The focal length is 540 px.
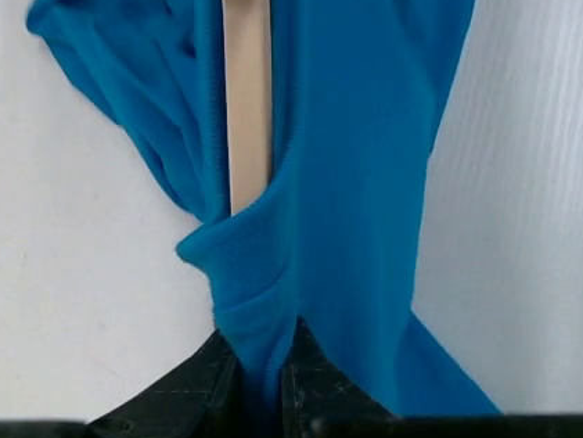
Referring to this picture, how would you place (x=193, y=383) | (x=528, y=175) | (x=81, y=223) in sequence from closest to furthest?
1. (x=193, y=383)
2. (x=528, y=175)
3. (x=81, y=223)

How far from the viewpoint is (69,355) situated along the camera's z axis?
14.84 inches

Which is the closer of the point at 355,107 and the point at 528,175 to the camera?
the point at 355,107

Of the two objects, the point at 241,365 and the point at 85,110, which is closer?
the point at 241,365

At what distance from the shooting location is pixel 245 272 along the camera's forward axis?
0.353 ft

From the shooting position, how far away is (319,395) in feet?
0.28

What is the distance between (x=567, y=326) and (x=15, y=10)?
431mm

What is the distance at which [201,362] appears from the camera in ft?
0.34

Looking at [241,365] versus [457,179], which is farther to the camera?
[457,179]

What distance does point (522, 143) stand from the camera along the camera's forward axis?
269 millimetres

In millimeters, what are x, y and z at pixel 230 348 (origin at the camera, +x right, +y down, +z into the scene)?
(-12, 27, 109)

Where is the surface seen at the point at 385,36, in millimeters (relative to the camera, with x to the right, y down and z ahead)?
(42, -81, 251)

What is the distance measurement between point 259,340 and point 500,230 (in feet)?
0.64

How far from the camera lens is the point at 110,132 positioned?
0.37m

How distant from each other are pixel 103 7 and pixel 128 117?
0.249ft

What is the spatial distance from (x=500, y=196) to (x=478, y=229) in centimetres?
1.9

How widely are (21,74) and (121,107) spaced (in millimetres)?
129

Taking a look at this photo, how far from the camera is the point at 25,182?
404 mm

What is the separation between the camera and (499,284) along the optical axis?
0.27m

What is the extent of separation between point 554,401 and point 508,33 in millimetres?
181

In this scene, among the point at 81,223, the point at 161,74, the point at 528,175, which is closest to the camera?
the point at 528,175

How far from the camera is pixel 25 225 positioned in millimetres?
401

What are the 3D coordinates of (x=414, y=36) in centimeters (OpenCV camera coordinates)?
(5.9, -8.6, 26.6)
